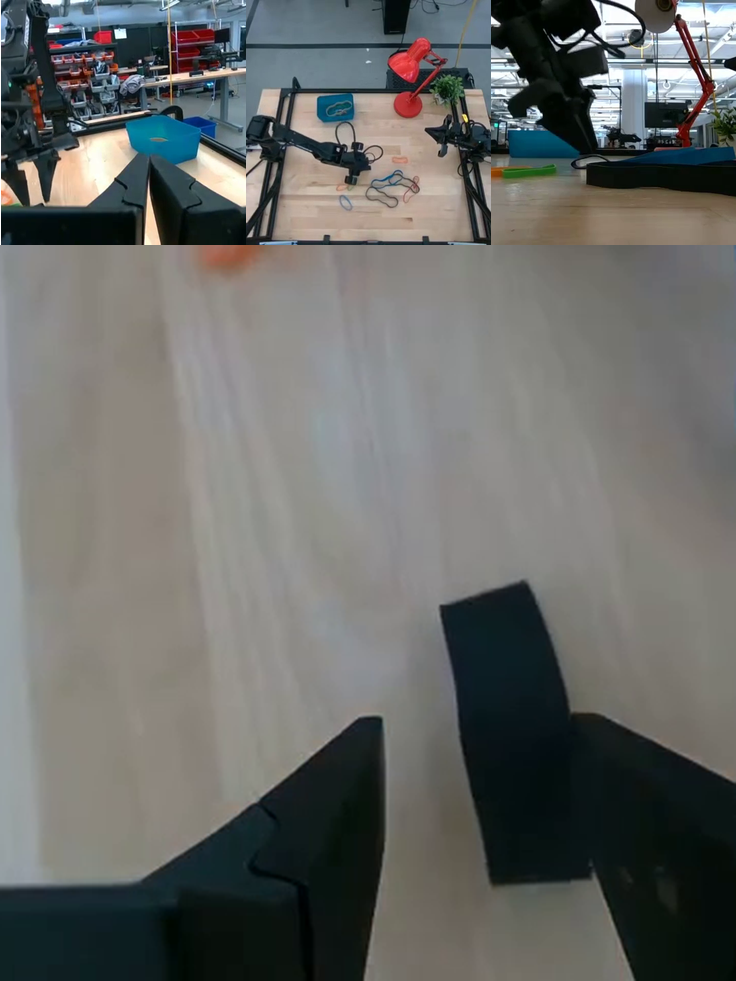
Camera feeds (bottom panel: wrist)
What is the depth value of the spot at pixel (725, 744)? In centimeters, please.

Approx. 11.9 centimeters.

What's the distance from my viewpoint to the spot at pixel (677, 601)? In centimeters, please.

Approx. 12.7 centimeters.

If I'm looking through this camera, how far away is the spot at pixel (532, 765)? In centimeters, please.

Approx. 12.0 centimeters.

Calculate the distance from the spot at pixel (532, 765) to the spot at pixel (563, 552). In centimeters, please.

Approx. 4.4 centimeters.

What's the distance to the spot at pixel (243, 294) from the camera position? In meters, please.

Approx. 0.170 meters.

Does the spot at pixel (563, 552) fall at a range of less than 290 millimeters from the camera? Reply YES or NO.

YES.

